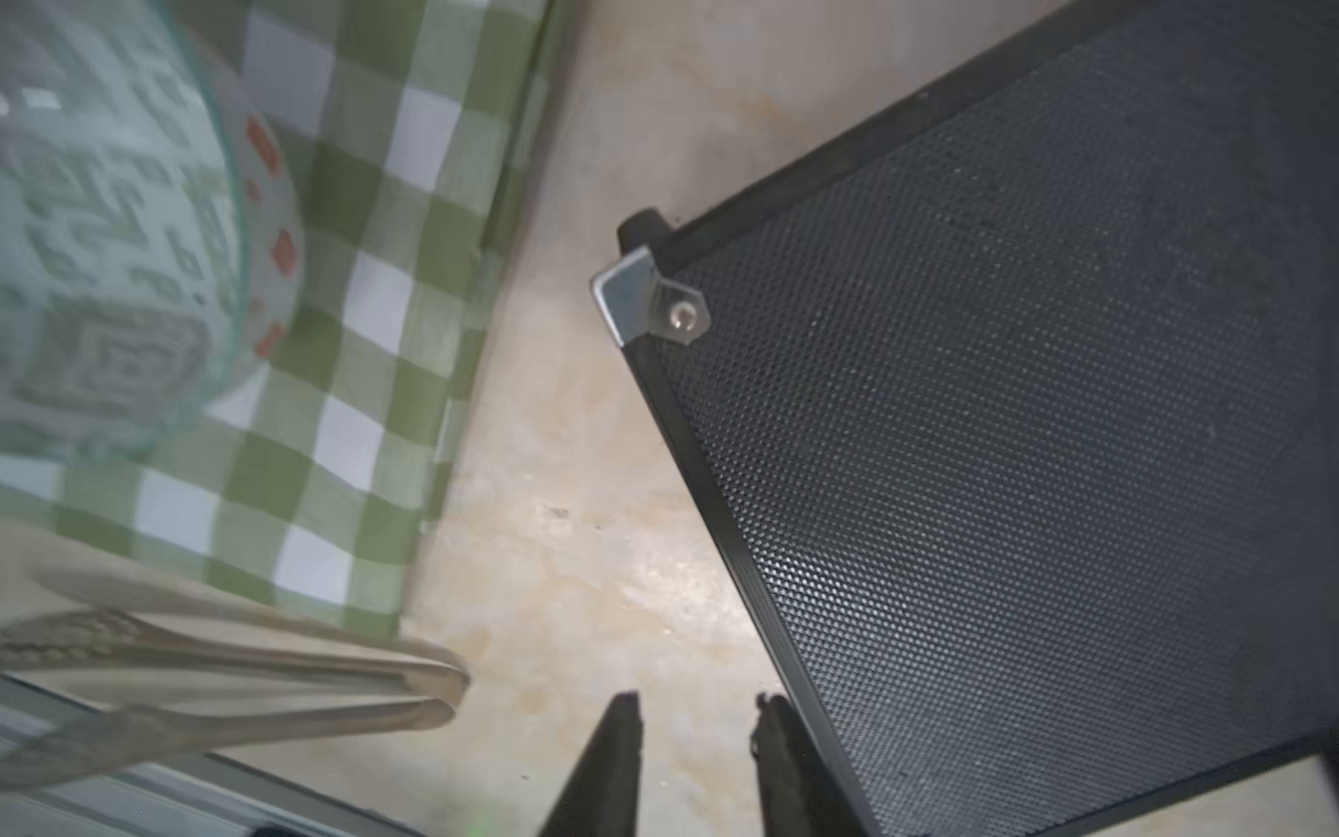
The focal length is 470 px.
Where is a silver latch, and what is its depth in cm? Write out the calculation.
Pixel: (644, 303)
Endpoints: (620, 260), (673, 340)
Size in the image = √((673 − 620)² + (340 − 260)²) = 96 px
True size ≈ 2.0 cm
Distance = focal length × true size ÷ size in the image = 470 × 2.0 ÷ 96 = 9.8 cm
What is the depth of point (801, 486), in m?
0.12
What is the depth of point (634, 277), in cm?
10.2
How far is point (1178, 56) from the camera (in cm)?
9.4
